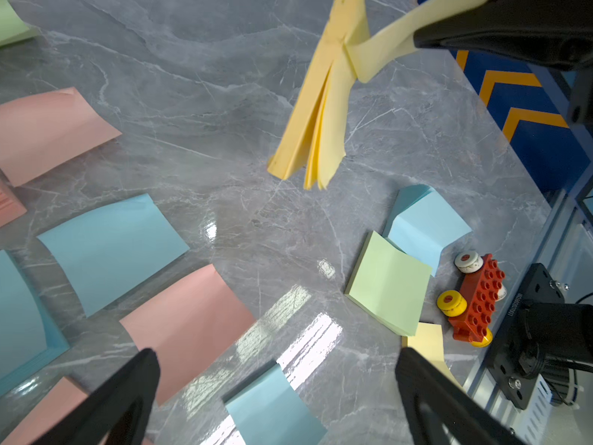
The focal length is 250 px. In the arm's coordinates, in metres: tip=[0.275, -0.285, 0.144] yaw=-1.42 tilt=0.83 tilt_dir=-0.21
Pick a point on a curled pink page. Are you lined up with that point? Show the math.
Curled pink page: at (189, 325)
Where the gripper would land if it went straight down: (229, 332)
Offset right in the picture ≈ -0.029 m
Offset up in the picture ≈ 0.004 m
Picture right, in the arm's axes = (cos(yaw), sin(yaw)) = (cos(-1.42), sin(-1.42)) = (0.150, -0.989)
Picture up, in the arm's axes = (-sin(yaw), cos(yaw)) = (0.989, 0.150)
Move = offset right × picture right + offset up × picture up = -0.029 × (0.150, -0.989) + 0.004 × (0.989, 0.150) = (0.000, 0.029) m
Target = tip + move = (0.275, -0.285) + (0.000, 0.029) = (0.275, -0.256) m
Distance to move = √(0.000² + 0.029²) = 0.029 m
Lined up (within 0.02 m)? 0.029 ≥ 0.02, so no
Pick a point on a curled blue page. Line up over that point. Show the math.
Curled blue page: at (114, 248)
Where the gripper would land if it went straight down: (229, 332)
Offset right in the picture ≈ -0.086 m
Offset up in the picture ≈ 0.057 m
Picture right, in the arm's axes = (cos(yaw), sin(yaw)) = (cos(-1.42), sin(-1.42)) = (0.150, -0.989)
Picture up, in the arm's axes = (-sin(yaw), cos(yaw)) = (0.989, 0.150)
Move = offset right × picture right + offset up × picture up = -0.086 × (0.150, -0.989) + 0.057 × (0.989, 0.150) = (0.043, 0.094) m
Target = tip + move = (0.275, -0.285) + (0.043, 0.094) = (0.318, -0.191) m
Distance to move = √(0.043² + 0.094²) = 0.103 m
Lined up before the move (within 0.02 m)? 0.103 ≥ 0.02, so no
